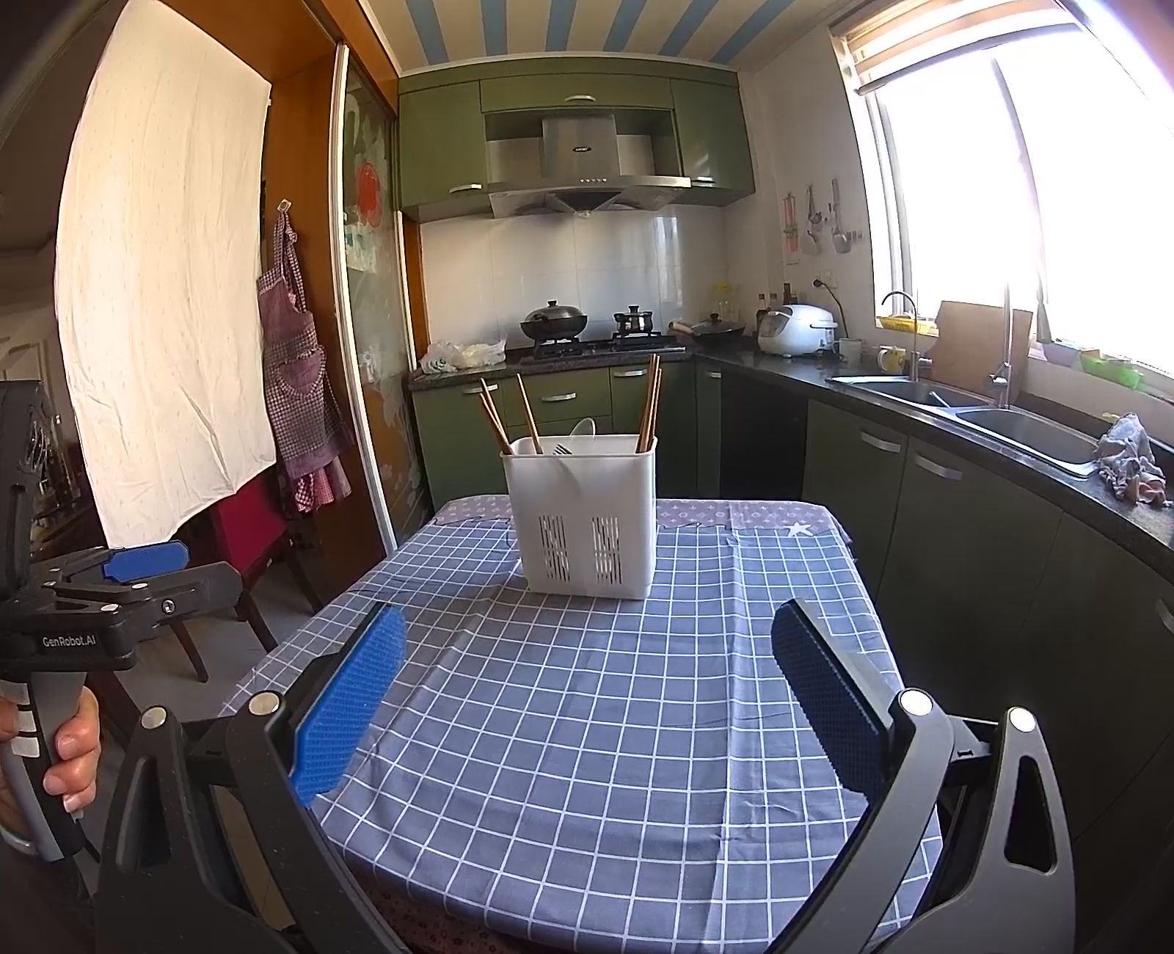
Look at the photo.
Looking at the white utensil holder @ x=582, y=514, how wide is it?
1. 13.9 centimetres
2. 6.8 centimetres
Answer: 1
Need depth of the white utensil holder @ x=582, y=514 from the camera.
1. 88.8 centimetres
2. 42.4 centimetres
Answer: 2
